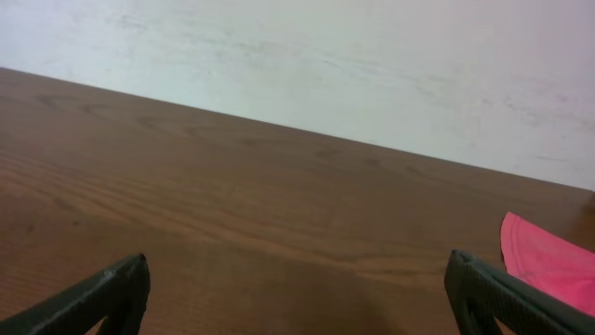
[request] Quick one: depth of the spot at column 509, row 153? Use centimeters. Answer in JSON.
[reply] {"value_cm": 57.5}
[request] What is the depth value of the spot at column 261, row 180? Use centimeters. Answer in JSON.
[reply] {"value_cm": 43.4}
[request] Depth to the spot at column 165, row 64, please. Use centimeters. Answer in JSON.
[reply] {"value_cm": 58.9}
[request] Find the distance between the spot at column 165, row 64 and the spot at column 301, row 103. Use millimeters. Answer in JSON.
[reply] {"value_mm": 278}
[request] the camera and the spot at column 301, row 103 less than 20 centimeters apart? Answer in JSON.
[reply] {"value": false}
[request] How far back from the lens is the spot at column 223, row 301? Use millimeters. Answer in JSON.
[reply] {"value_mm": 266}
